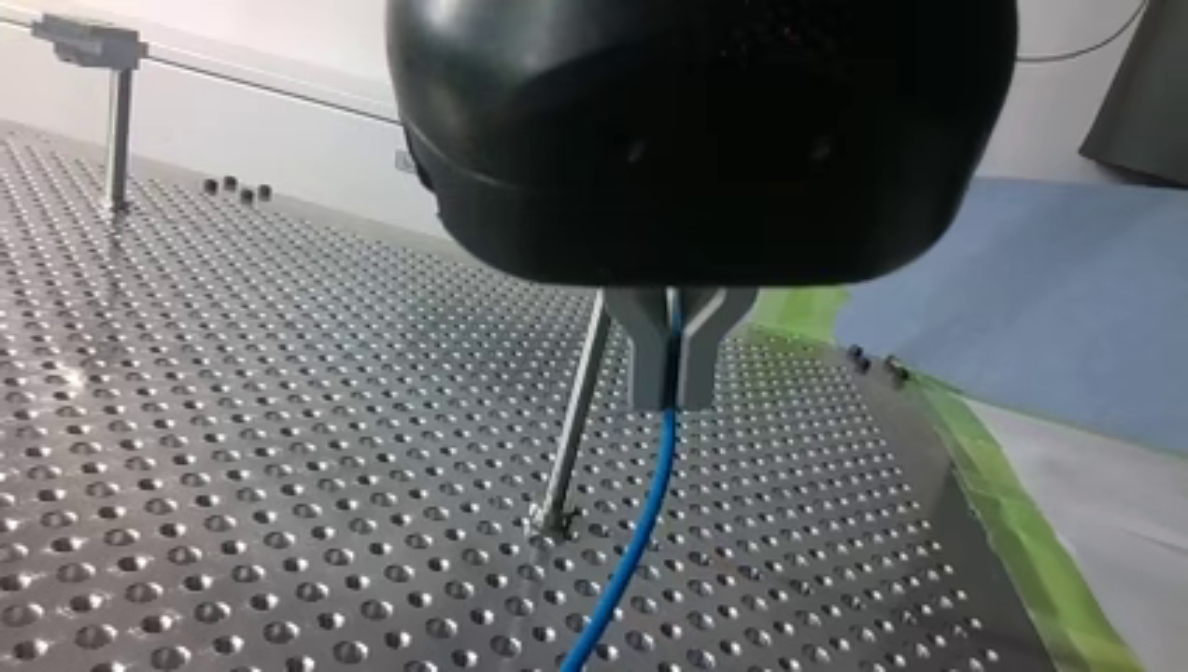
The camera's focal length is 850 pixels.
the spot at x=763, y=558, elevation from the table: 0.0 cm
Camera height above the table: 16.6 cm
